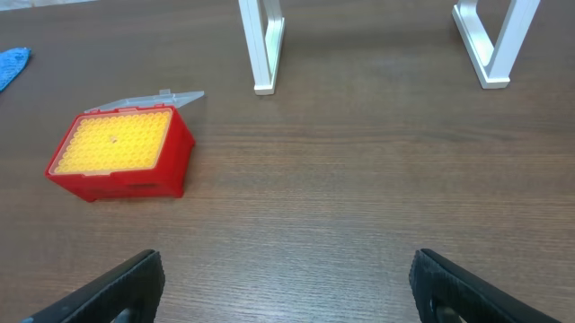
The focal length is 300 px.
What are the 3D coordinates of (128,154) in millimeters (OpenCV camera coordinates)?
(-159, -8, 297)

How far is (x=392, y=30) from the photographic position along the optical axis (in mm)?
442

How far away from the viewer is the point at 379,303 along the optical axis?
0.799 feet

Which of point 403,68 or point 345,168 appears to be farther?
point 403,68

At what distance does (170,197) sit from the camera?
1.084ft

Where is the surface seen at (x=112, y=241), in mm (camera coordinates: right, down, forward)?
(-183, 84, 310)

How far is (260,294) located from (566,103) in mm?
389

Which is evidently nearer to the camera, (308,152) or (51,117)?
(308,152)

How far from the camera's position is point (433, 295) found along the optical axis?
9.4 cm

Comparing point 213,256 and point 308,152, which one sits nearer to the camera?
point 213,256

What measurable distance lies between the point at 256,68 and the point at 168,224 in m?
0.217

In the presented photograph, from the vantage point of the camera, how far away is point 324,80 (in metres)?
0.403

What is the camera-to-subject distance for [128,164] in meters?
0.288

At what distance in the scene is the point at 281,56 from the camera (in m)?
0.443

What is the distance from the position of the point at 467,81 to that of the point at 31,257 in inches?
21.36

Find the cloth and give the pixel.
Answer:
(11, 65)

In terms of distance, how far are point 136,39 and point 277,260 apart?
0.486 metres

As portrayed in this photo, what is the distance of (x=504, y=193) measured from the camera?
28.1 cm
